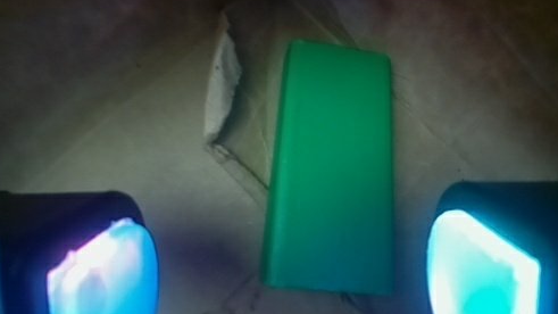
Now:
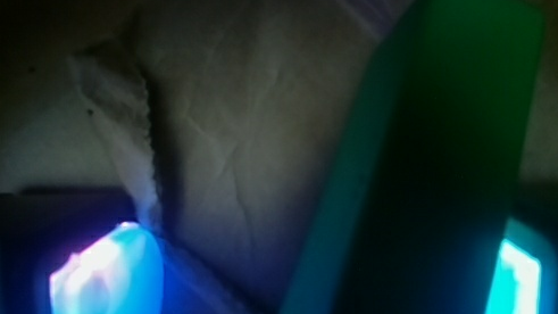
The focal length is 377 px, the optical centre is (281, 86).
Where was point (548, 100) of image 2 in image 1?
[446, 84]
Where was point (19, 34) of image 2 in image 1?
[134, 44]
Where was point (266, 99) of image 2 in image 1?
[276, 82]
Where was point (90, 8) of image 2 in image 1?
[175, 30]
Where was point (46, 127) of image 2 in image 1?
[149, 98]
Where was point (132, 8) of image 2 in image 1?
[199, 30]
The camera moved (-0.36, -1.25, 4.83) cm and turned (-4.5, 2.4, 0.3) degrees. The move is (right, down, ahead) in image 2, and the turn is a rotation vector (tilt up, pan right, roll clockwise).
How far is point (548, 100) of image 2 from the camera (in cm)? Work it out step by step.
Same point in image 1: (446, 84)
Lens distortion: too large to triangulate
Depth by eye ≈ 6.6 cm
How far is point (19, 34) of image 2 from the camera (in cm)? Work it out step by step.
Same point in image 1: (134, 44)
Lens distortion: too large to triangulate
Depth by eye ≈ 6.6 cm
